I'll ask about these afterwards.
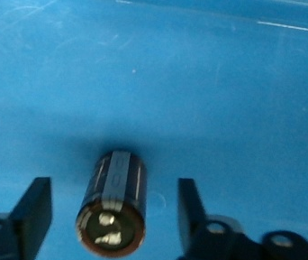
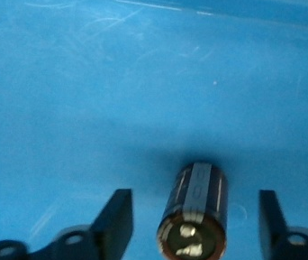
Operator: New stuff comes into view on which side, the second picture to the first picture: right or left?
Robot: right
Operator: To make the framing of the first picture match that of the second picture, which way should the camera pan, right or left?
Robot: left
